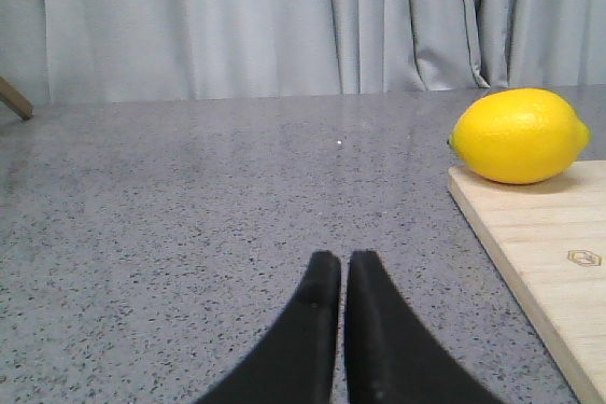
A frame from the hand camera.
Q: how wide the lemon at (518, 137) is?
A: 7.3 centimeters
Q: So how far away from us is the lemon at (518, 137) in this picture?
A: 34.6 centimeters
